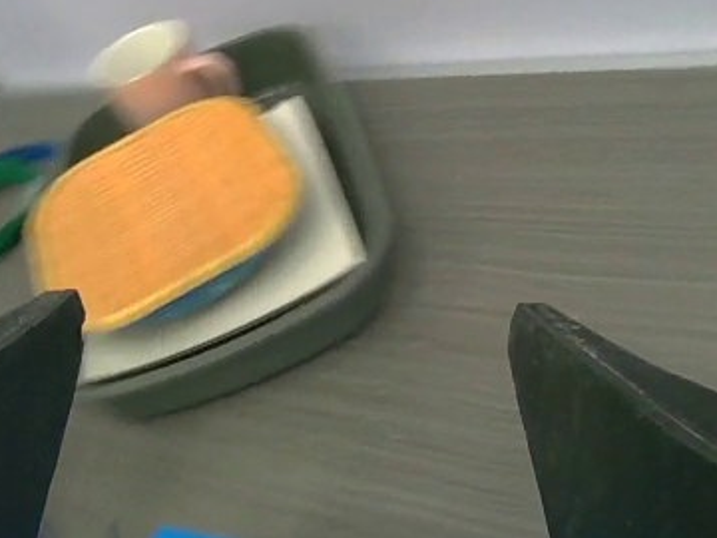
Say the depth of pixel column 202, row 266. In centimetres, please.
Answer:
Its depth is about 50.2 centimetres.
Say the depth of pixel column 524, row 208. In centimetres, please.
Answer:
Its depth is about 54.8 centimetres.
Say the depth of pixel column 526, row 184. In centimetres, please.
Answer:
Its depth is about 56.1 centimetres.
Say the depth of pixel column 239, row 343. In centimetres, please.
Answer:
Its depth is about 46.8 centimetres.
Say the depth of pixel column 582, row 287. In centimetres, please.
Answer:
Its depth is about 49.1 centimetres.
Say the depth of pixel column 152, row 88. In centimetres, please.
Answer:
Its depth is about 62.4 centimetres.
